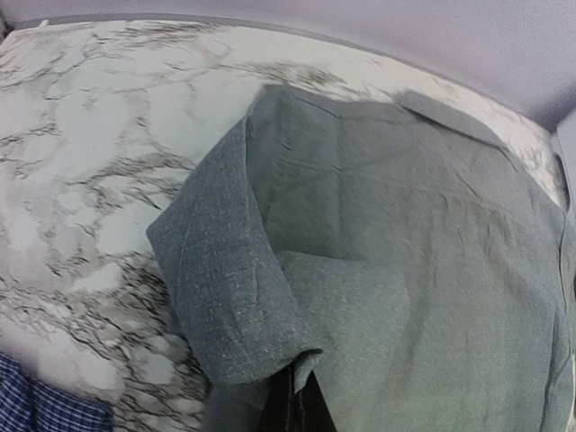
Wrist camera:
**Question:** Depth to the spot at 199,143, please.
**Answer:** around 22.9 cm

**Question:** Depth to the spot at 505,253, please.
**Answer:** around 26.1 cm

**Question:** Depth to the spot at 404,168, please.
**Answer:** around 25.8 cm

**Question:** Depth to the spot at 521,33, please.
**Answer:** around 27.1 cm

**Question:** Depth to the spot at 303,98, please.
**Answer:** around 26.9 cm

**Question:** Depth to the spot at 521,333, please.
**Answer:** around 23.9 cm

